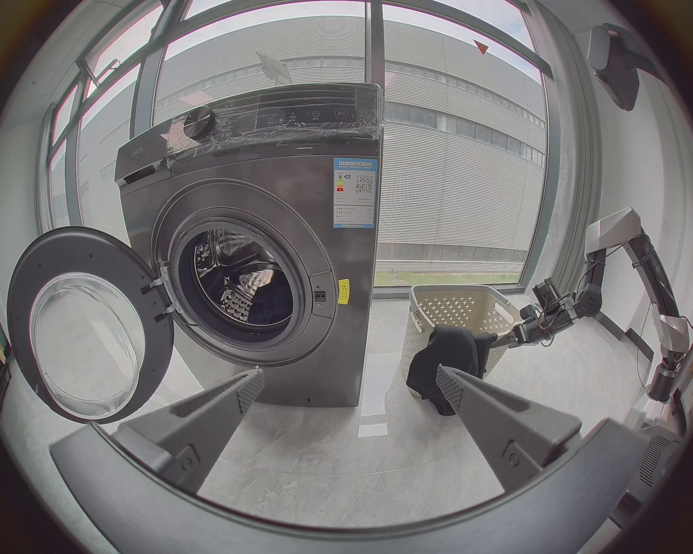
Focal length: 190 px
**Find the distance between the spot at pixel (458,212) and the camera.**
Maybe 106.8 centimeters.

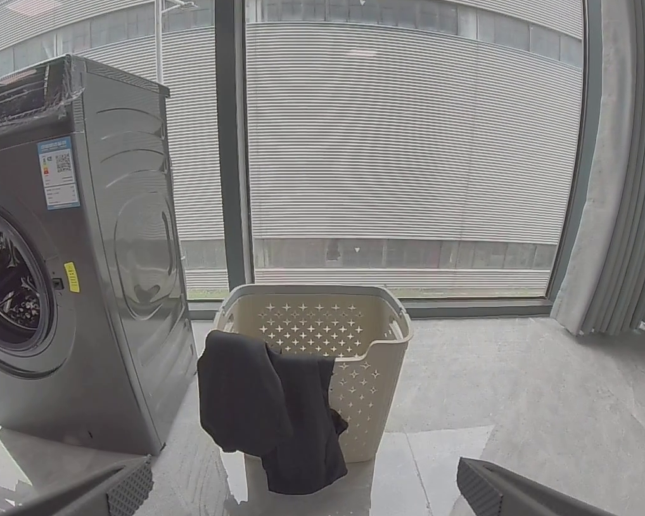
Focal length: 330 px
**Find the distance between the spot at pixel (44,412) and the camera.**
Maybe 57.4 centimeters.

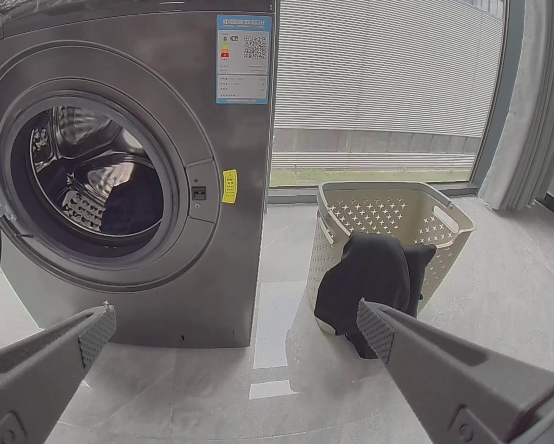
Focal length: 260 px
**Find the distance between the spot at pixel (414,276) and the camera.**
Maybe 54.9 centimeters.

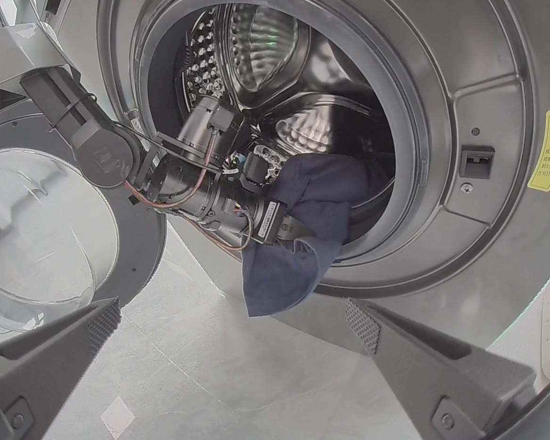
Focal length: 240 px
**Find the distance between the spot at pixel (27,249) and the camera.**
Maybe 27.7 centimeters.

